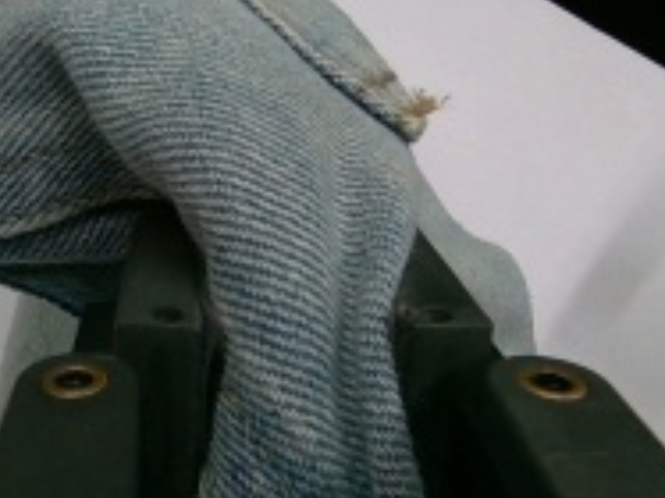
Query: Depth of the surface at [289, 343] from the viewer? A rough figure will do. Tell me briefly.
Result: The estimated depth of the surface at [289, 343] from the camera is 8 centimetres.
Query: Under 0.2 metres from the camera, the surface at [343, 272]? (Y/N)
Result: Y
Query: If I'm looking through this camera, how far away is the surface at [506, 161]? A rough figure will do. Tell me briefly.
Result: Looking through the camera, the surface at [506, 161] is about 37 centimetres away.
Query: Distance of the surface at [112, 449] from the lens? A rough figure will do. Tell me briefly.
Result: Looking through the camera, the surface at [112, 449] is about 6 centimetres away.
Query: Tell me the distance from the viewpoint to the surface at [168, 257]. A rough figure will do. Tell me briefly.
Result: The estimated depth of the surface at [168, 257] from the camera is 9 centimetres.
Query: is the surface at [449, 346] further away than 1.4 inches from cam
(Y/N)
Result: Y
